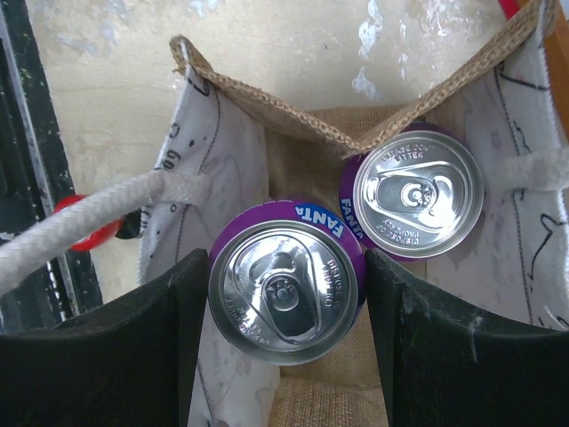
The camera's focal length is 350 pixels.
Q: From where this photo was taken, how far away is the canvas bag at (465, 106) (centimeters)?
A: 14.7
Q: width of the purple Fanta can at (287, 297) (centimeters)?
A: 5.5
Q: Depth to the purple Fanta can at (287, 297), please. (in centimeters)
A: 12.3
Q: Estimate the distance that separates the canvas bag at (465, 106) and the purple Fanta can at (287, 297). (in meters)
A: 0.109
